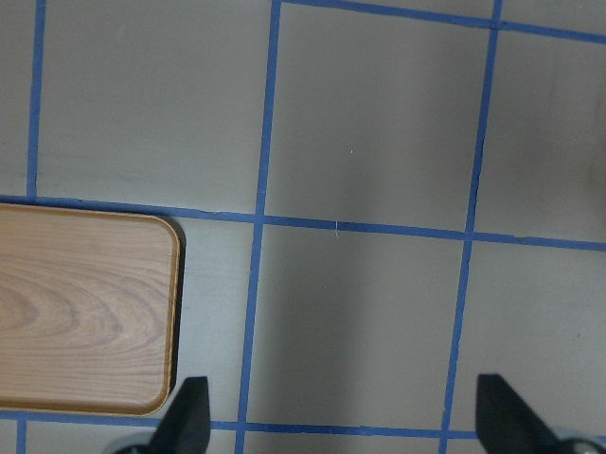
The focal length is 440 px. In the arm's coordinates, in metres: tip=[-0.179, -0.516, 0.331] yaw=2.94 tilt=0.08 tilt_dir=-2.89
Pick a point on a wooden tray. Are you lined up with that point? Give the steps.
Wooden tray: pixel (89, 278)
Spot straight below the gripper: (294, 259)
Gap right in the picture ≈ -0.224 m
Gap up in the picture ≈ -0.017 m
Picture right, in the arm's axes = (cos(yaw), sin(yaw)) = (cos(2.94), sin(2.94)) = (-0.980, 0.200)
Picture up, in the arm's axes = (-sin(yaw), cos(yaw)) = (-0.200, -0.980)
Move = gap right × picture right + gap up × picture up = -0.224 × (-0.980, 0.200) + (-0.017) × (-0.200, -0.980) = (0.223, -0.028) m
Target = tip + move = (-0.179, -0.516) + (0.223, -0.028) = (0.044, -0.544) m
Length of the move = √(0.223² + (-0.028)²) = 0.225 m
Lined up (within 0.02 m)? 0.225 ≥ 0.02, so no
